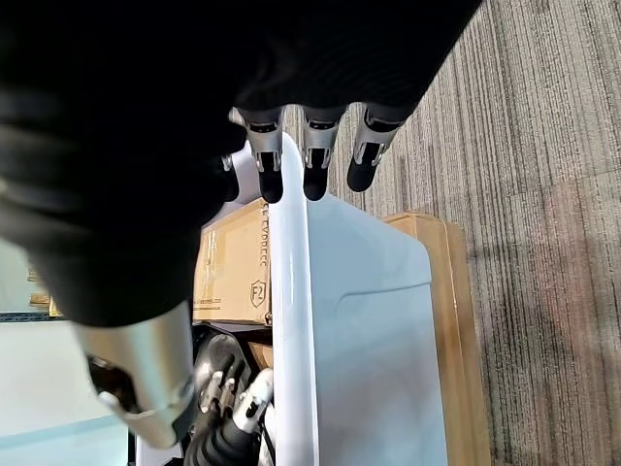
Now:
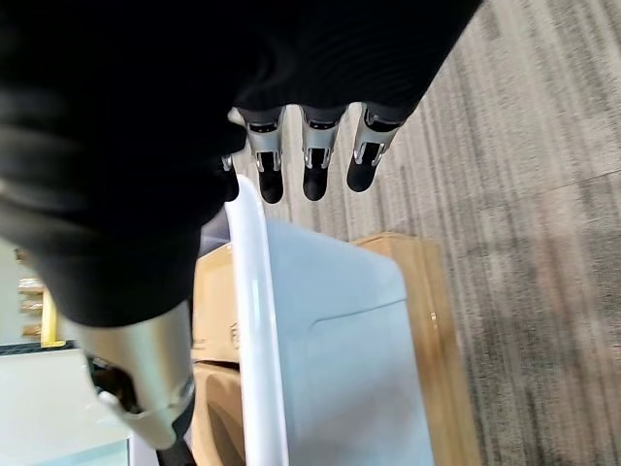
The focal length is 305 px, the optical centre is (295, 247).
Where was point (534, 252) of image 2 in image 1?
[566, 241]
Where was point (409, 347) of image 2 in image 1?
[431, 331]
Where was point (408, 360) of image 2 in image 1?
[429, 344]
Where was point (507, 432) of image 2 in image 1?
[521, 423]
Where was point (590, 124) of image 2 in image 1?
out of view
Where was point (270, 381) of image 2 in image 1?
[301, 351]
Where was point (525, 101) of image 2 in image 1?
[570, 80]
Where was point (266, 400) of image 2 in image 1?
[296, 371]
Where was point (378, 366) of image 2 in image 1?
[401, 347]
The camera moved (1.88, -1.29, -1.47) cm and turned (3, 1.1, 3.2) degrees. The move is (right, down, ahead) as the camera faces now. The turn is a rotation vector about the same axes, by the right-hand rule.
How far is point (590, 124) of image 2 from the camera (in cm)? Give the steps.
Match in image 1: out of view, so can't triangulate
Depth ≈ 39.1 cm
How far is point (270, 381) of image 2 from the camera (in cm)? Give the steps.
Match in image 1: (301, 351)
Lens distortion: small
Without the rotation = (301, 351) rotated by (-3, -1.1, -3.2) degrees = (302, 369)
Shift in x = 302 − 270 = 32 px
Pixels from centre = 302 − 295 = 7 px
Depth = (focal length × move right − pixels from centre × move ahead) / shift = (305 × 1.88 − 7 × (-1.47)) / 32 = (573.4 − (-10.29)) / 32 = 583.69 / 32 = 18.2 cm
